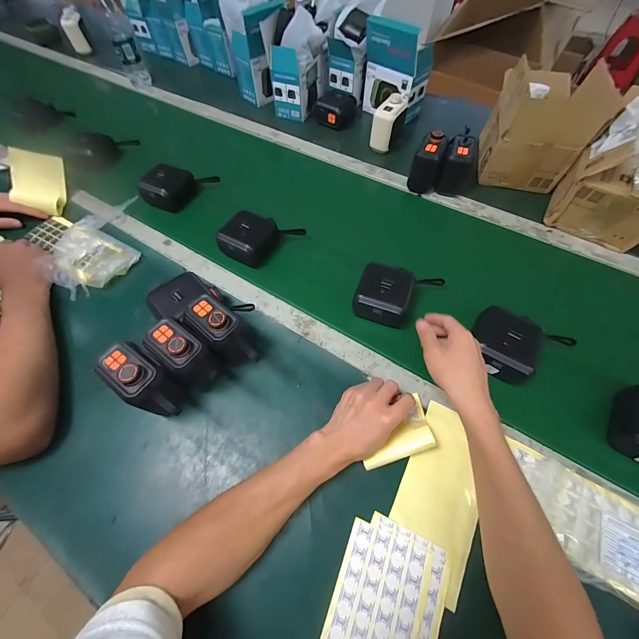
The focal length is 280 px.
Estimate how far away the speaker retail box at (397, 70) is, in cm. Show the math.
Endpoints: (411, 25), (405, 124)
True size ≈ 25.7 cm
Apparent size = √((411 - 405)² + (124 - 25)²) = 99 px
Depth = focal length · true size / apparent size = 280 · 25.7 / 99 = 72.7 cm
